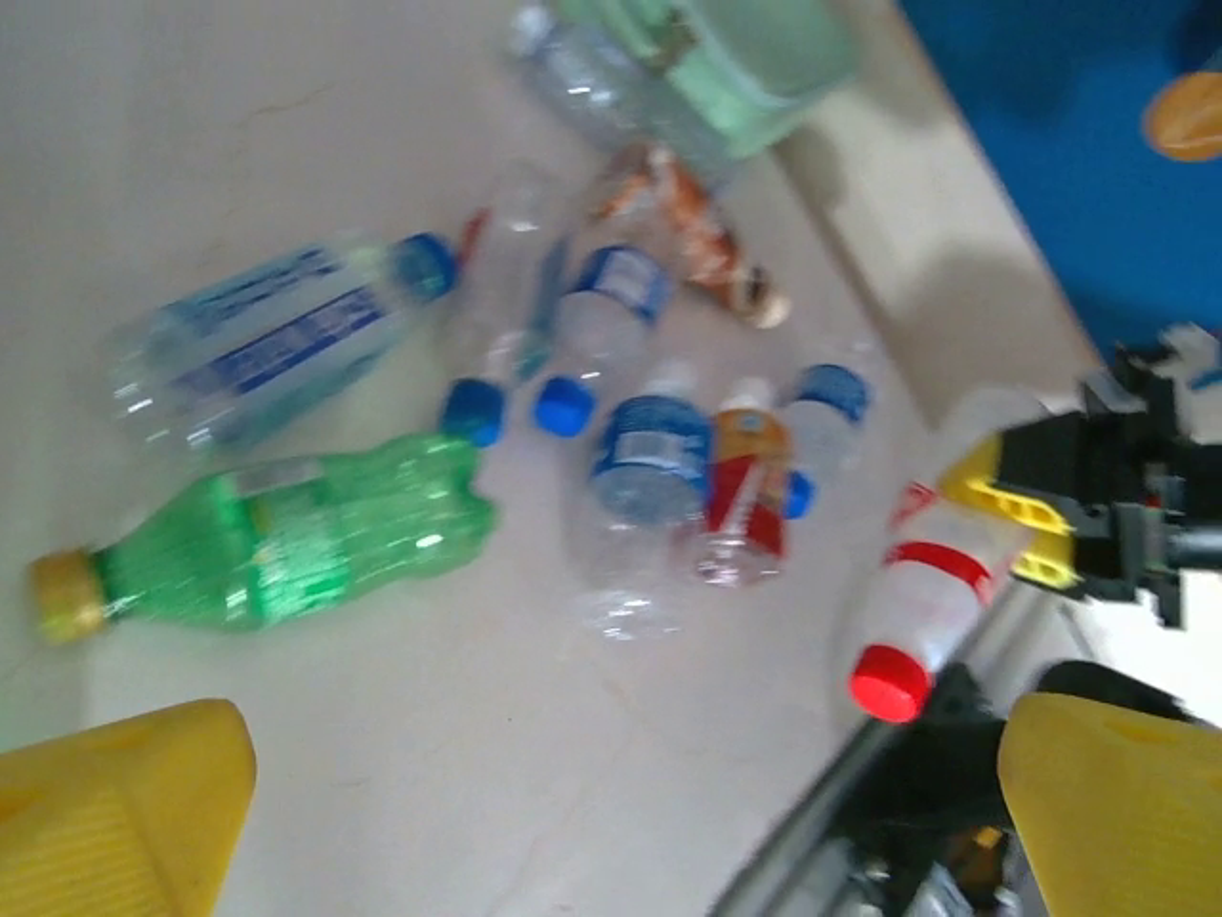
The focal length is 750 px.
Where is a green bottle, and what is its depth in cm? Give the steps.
Pixel: (270, 543)
Edges: (243, 469), (282, 619)
Apparent size = sqrt((282 - 243)^2 + (619 - 469)^2) = 155 px
Actual size: about 5.6 cm
Distance from the camera = focal length * actual size / apparent size = 750 * 5.6 / 155 = 27.1 cm
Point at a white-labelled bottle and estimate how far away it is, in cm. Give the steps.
Pixel: (948, 562)
Edges: (891, 519), (1002, 584)
Apparent size = sqrt((1002 - 891)^2 + (584 - 519)^2) = 129 px
Actual size: about 5.7 cm
Distance from the camera = focal length * actual size / apparent size = 750 * 5.7 / 129 = 33.1 cm
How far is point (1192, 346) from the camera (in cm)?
37.8
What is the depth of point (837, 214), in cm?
75.0
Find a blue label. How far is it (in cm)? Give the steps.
Pixel: (617, 272)
Edges: (587, 262), (669, 297)
Apparent size = sqrt((669 - 587)^2 + (297 - 262)^2) = 89 px
Actual size: about 5.3 cm
Distance from the camera = focal length * actual size / apparent size = 750 * 5.3 / 89 = 44.7 cm
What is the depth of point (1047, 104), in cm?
60.3
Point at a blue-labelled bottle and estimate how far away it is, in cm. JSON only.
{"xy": [214, 371], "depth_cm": 27.1}
